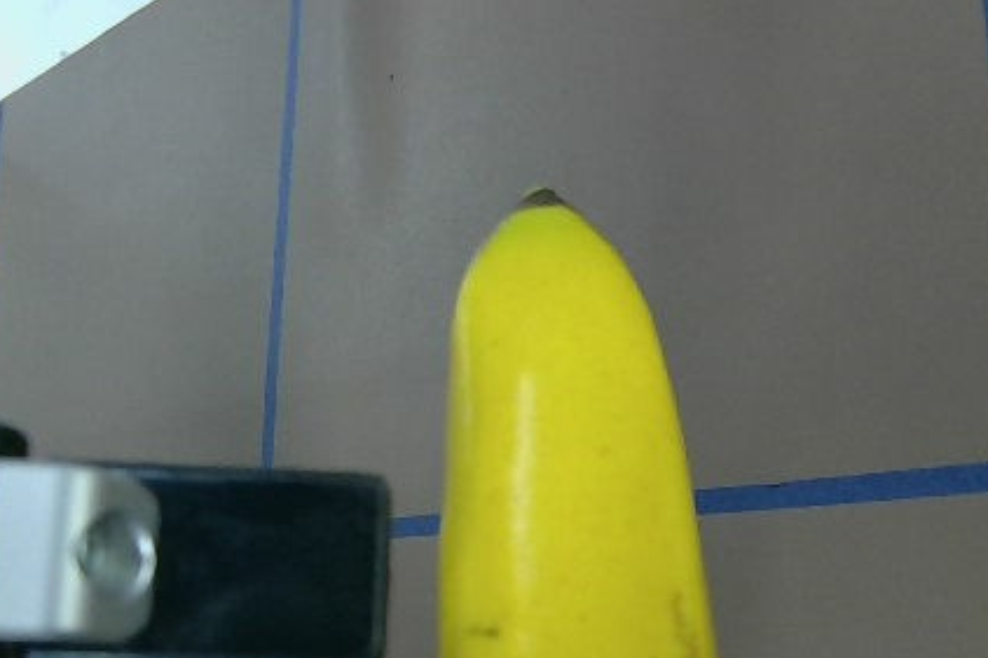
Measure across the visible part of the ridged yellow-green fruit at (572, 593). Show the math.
Actual size ~ 3.8 cm
Opposite edges: (442, 597), (706, 590)
Apparent size = sqrt((706 - 442)**2 + (597 - 590)**2) = 264 px
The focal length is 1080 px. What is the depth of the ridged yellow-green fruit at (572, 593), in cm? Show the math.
Depth = focal length * actual size / apparent size = 1080 * 3.8 / 264 = 15.5 cm
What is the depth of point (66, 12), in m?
1.124
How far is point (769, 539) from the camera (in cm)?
40.2
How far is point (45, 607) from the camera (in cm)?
8.7
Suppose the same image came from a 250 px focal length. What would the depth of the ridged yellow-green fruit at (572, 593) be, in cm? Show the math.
Depth = focal length * actual size / apparent size = 250 * 3.8 / 264 = 3.6 cm
